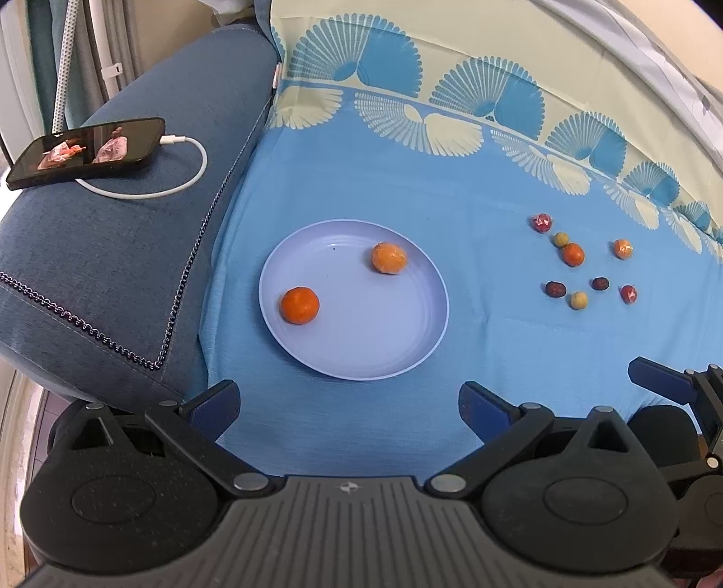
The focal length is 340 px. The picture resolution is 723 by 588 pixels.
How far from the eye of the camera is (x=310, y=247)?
1.255 ft

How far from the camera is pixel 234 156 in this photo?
0.41m

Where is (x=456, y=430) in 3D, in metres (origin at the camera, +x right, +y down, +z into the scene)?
(0.103, 0.125, 0.301)

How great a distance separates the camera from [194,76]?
33.4cm

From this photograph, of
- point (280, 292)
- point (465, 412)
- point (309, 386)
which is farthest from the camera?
point (280, 292)

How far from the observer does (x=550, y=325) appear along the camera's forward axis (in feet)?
1.26

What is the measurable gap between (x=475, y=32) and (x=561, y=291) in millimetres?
523

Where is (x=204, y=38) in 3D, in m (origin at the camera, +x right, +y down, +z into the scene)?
(-0.268, -0.478, 0.425)

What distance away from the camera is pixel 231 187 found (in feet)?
1.32

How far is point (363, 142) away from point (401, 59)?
21.0 cm

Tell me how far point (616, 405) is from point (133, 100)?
713mm

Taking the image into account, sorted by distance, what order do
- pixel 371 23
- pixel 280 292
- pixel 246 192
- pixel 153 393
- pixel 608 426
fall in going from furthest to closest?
pixel 371 23
pixel 246 192
pixel 280 292
pixel 153 393
pixel 608 426

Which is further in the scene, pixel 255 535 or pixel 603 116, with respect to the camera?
pixel 603 116

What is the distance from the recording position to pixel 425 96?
0.58m

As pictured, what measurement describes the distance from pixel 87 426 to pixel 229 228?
325 millimetres

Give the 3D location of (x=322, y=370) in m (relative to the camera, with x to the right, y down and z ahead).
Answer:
(-0.025, 0.059, 0.289)

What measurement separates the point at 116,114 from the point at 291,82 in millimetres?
394

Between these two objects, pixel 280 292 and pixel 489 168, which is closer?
pixel 280 292

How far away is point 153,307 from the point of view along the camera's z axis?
0.791 ft

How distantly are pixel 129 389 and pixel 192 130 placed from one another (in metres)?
0.26

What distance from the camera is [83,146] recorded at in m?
0.20

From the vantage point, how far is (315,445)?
0.916ft

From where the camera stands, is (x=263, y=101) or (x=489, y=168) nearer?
(x=263, y=101)
